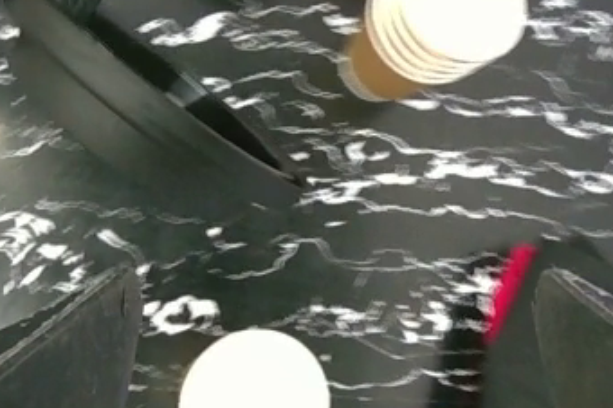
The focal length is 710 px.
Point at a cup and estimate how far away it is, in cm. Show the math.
Pixel: (253, 407)
Edges: (179, 406), (330, 406)
Apparent span = 330 - 179 = 151 px
True span ~ 9.1 cm
Distance = focal length * true span / apparent span = 710 * 9.1 / 151 = 42.8 cm
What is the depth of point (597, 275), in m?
0.560
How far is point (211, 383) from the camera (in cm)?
41.0
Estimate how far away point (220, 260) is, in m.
0.518
